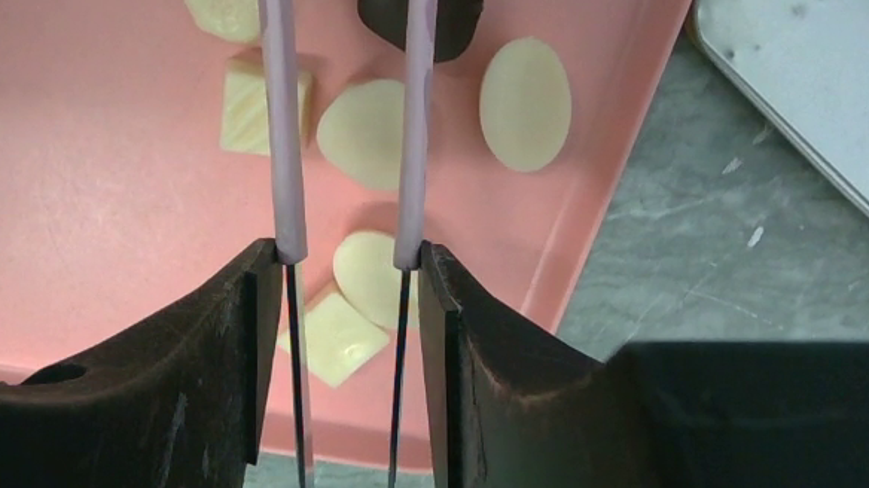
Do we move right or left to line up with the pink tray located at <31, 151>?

The pink tray located at <31, 151>? left.

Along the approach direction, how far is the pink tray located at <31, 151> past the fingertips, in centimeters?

Still 5.2 cm.

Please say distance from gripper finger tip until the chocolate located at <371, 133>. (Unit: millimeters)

I'd put it at 51 mm.

